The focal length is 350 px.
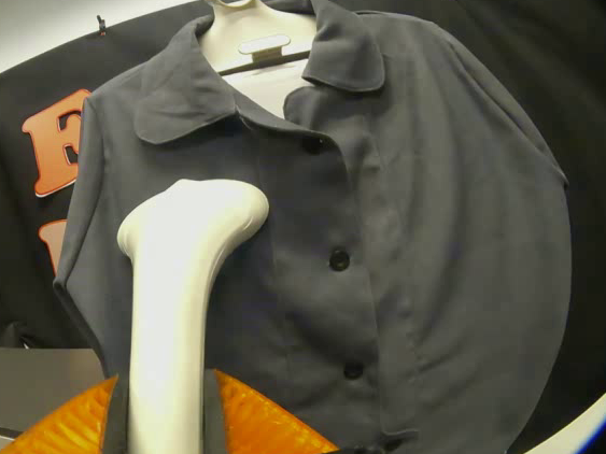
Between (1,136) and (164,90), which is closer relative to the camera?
(164,90)

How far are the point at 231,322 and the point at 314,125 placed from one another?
0.603 feet

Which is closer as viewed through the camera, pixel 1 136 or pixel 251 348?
pixel 251 348

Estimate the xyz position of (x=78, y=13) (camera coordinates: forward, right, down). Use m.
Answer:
(1.113, -0.910, -1.192)

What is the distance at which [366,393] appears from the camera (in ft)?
0.795

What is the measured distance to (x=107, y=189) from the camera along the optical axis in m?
0.261

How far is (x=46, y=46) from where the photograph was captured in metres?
1.026

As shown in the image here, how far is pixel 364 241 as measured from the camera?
0.263 meters

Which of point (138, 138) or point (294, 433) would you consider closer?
point (294, 433)

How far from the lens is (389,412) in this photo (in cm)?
23.8

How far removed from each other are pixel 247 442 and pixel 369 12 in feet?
1.426

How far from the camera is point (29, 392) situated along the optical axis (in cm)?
31.5

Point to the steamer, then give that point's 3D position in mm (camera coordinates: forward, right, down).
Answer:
[172, 346], at (116, -45, 51)

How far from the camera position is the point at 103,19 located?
38.46 inches

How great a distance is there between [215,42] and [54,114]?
3.023 ft

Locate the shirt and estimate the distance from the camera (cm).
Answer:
(328, 258), 25.8 cm

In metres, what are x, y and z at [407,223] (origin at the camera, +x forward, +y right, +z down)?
(0.268, 0.083, -0.003)

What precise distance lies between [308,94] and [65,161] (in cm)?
93.1

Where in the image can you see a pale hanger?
[252,34]

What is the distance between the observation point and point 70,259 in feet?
0.730
